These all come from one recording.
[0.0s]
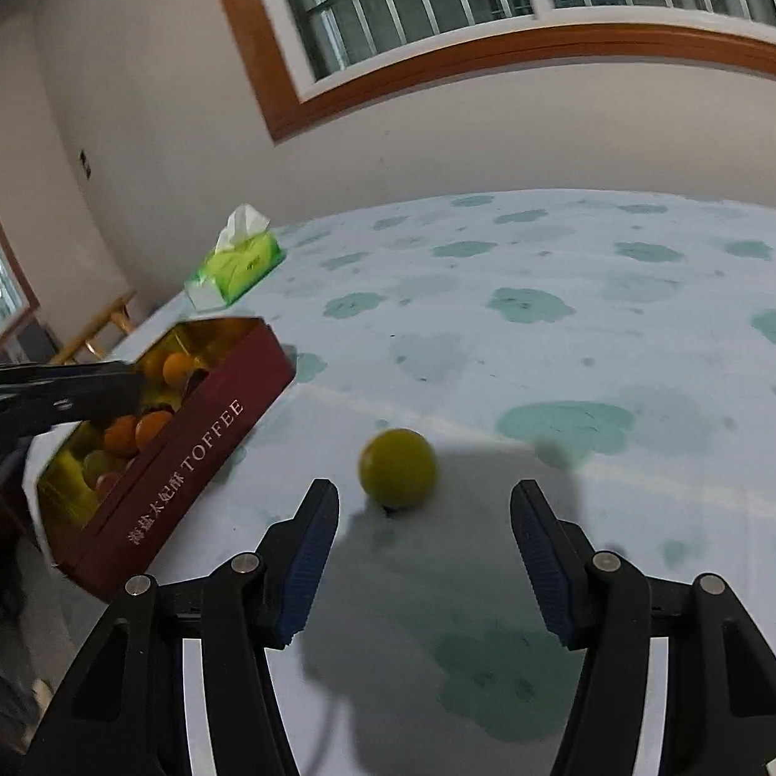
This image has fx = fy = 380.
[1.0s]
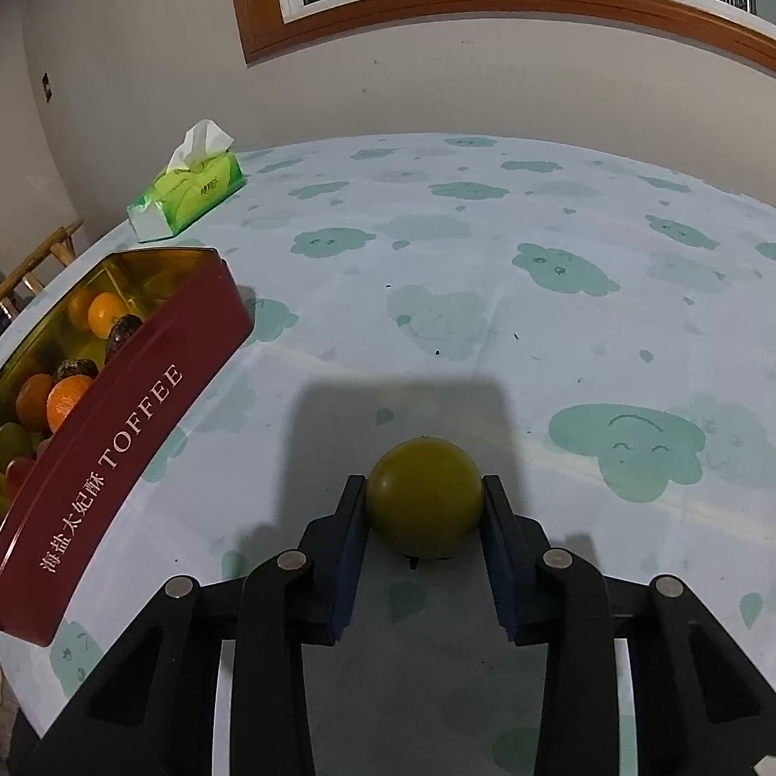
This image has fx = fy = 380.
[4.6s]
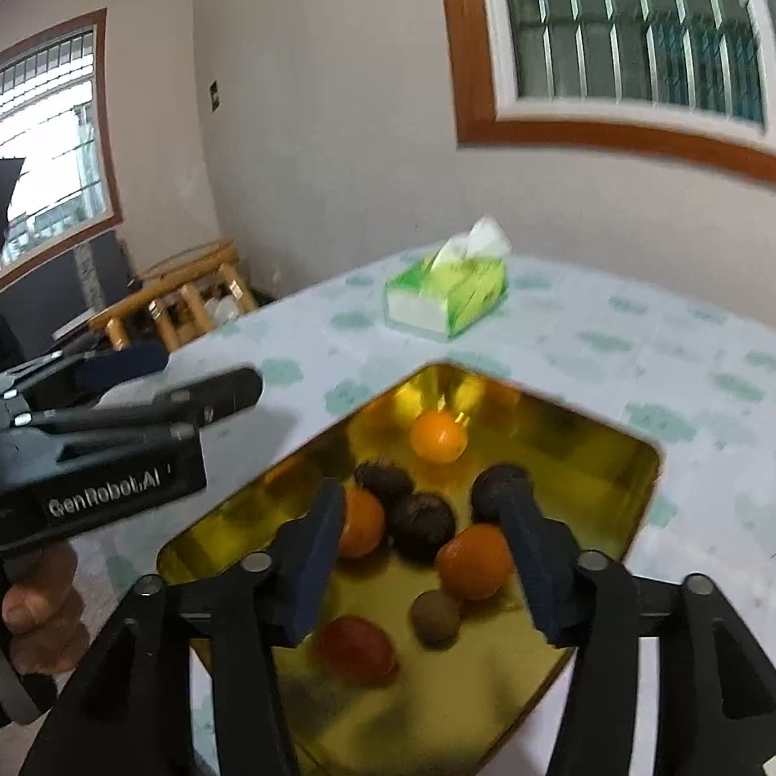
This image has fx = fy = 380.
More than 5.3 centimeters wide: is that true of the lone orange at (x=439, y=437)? no
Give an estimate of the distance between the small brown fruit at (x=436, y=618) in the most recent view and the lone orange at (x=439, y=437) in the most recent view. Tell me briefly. About 11.9 centimeters.
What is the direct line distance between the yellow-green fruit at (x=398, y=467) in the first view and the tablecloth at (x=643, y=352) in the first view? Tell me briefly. Roughly 16.0 centimeters.
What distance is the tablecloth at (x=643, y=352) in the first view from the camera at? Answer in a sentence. The depth is 20.4 centimeters.
